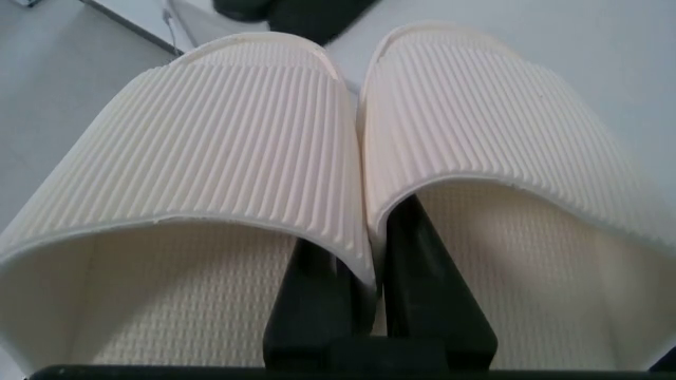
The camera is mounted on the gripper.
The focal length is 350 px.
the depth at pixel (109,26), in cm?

about 161.6 cm

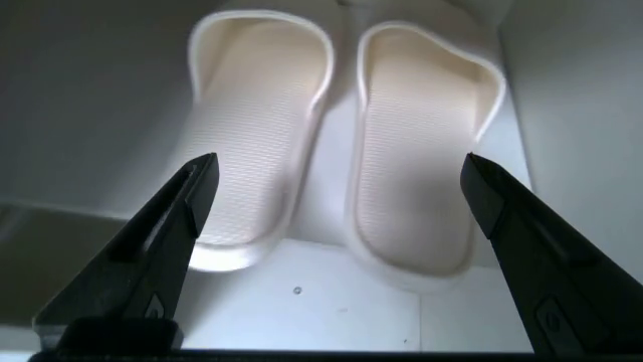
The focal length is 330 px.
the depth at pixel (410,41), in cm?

about 24.7 cm

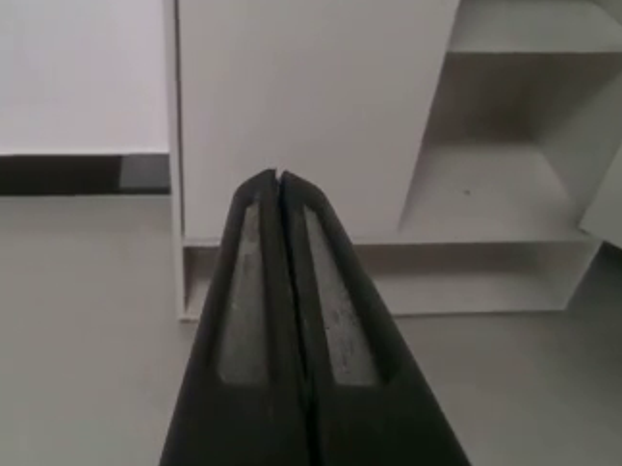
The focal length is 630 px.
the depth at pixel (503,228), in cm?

about 84.1 cm

